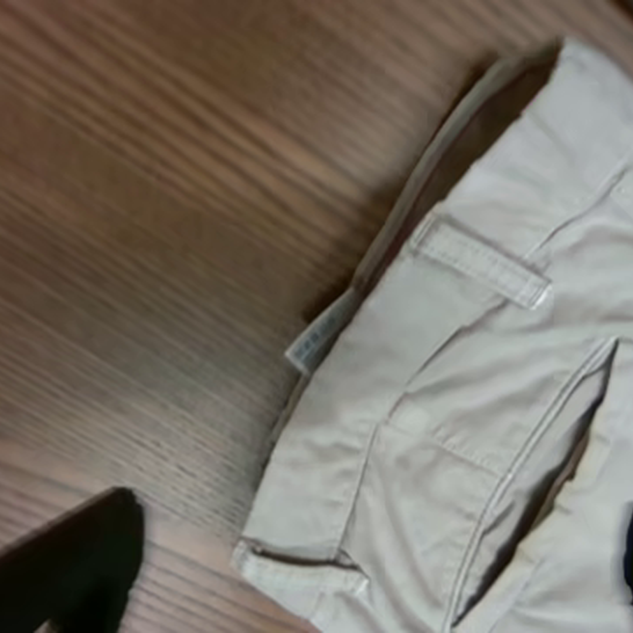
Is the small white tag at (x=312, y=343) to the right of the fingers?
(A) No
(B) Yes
A
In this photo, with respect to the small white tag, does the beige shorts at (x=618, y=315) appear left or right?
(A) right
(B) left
A
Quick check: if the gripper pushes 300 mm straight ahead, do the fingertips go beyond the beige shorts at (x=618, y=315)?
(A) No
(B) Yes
B
